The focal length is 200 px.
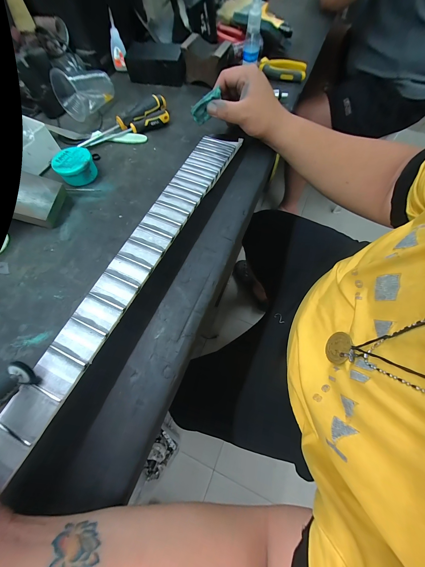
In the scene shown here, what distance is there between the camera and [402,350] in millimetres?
195

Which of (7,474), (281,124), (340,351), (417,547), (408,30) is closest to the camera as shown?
(417,547)

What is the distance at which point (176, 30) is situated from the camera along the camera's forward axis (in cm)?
57.6

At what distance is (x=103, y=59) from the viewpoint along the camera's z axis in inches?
18.14

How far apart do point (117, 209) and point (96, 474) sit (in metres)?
0.35

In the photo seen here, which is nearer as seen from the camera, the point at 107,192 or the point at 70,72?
the point at 107,192

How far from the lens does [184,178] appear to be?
32.3 centimetres

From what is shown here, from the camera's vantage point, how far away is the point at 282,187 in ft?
4.01

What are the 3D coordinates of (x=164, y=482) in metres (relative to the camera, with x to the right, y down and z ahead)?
(-0.177, 0.737, 0.749)

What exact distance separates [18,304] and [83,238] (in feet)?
0.41

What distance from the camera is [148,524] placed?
184 mm

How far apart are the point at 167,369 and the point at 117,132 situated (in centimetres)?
45.2

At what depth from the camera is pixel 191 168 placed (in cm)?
33.3

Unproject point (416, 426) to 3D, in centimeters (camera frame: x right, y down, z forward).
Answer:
(15.9, 11.2, 15.8)

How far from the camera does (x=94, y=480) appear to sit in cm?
20.7

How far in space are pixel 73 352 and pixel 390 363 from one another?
1.060ft

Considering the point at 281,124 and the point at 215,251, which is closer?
the point at 215,251

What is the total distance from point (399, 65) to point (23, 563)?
1298 mm

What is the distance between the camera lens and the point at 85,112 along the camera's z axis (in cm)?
42.1

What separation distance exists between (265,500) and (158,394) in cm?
88.5

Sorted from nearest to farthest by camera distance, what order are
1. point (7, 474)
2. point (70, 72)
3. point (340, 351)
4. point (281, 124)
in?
point (7, 474), point (340, 351), point (281, 124), point (70, 72)

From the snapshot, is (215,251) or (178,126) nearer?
(215,251)

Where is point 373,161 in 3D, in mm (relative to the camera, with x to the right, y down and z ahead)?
(266, -201, 335)
